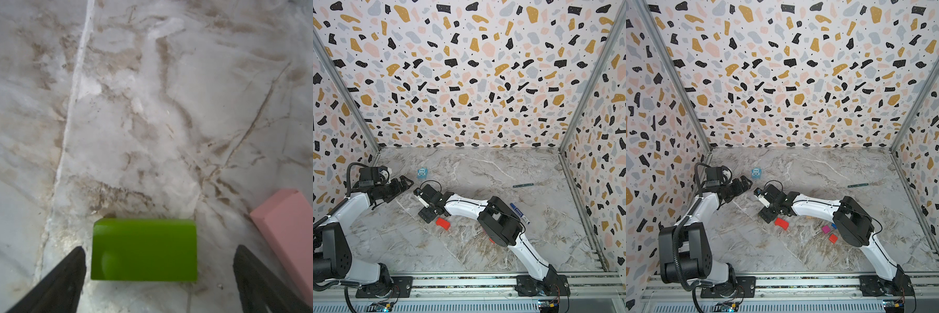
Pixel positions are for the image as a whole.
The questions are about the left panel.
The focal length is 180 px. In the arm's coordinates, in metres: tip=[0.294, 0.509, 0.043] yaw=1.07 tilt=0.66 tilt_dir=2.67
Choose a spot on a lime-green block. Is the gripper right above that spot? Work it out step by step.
Lime-green block: pixel (144, 249)
Going straight down, the gripper lands at: (158, 252)
Offset right in the image ≈ -0.009 m
Offset up in the image ≈ 0.001 m
Image right, in the arm's axes = (cos(yaw), sin(yaw)) = (cos(1.07), sin(1.07)) = (0.480, 0.877)
Image up, in the arm's axes = (-sin(yaw), cos(yaw)) = (-0.877, 0.480)
Move = offset right × image right + offset up × image up = -0.009 × (0.480, 0.877) + 0.001 × (-0.877, 0.480) = (-0.005, -0.007) m
Goal = tip + move = (0.294, 0.509) + (-0.005, -0.007) = (0.289, 0.502) m
Distance to move = √((-0.005)² + (-0.007)²) = 0.009 m
Lined up (within 0.02 m)? 0.009 < 0.02, so yes
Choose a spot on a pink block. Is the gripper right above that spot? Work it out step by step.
Pink block: pixel (306, 249)
Going straight down, the gripper lands at: (158, 252)
Offset right in the image ≈ 0.084 m
Offset up in the image ≈ 0.000 m
Image right, in the arm's axes = (cos(yaw), sin(yaw)) = (cos(1.07), sin(1.07)) = (0.480, 0.877)
Image up, in the arm's axes = (-sin(yaw), cos(yaw)) = (-0.877, 0.480)
Move = offset right × image right + offset up × image up = 0.084 × (0.480, 0.877) + 0.000 × (-0.877, 0.480) = (0.040, 0.074) m
Goal = tip + move = (0.294, 0.509) + (0.040, 0.074) = (0.334, 0.583) m
Distance to move = √(0.040² + 0.074²) = 0.084 m
Lined up (within 0.02 m)? 0.084 ≥ 0.02, so no
